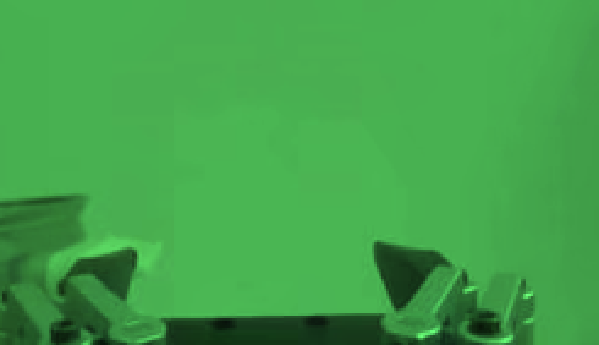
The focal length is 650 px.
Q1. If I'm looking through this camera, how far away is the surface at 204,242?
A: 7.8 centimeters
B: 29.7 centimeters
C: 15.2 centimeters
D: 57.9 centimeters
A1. D: 57.9 centimeters

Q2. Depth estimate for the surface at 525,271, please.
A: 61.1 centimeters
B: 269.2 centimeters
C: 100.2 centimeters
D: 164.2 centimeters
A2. A: 61.1 centimeters

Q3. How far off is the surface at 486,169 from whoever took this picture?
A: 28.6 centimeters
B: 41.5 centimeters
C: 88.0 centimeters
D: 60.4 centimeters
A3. D: 60.4 centimeters

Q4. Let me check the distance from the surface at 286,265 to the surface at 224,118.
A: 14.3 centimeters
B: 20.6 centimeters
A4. A: 14.3 centimeters

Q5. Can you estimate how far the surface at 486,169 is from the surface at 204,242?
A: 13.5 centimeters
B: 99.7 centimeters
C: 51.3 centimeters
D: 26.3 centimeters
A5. D: 26.3 centimeters

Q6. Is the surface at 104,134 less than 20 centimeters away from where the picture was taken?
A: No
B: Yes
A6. A: No

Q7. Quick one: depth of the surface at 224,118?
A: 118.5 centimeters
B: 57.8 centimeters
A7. B: 57.8 centimeters

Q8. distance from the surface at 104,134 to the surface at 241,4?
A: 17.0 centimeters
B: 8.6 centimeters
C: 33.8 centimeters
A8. A: 17.0 centimeters

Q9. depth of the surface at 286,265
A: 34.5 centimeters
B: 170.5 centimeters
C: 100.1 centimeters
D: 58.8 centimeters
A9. D: 58.8 centimeters

